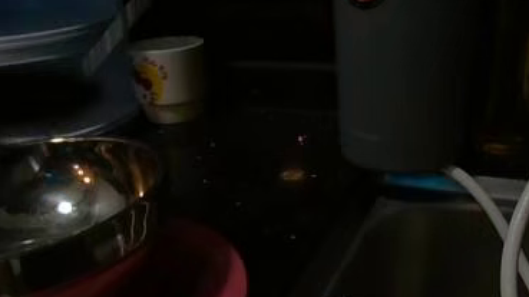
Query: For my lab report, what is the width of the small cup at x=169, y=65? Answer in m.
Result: around 0.075 meters
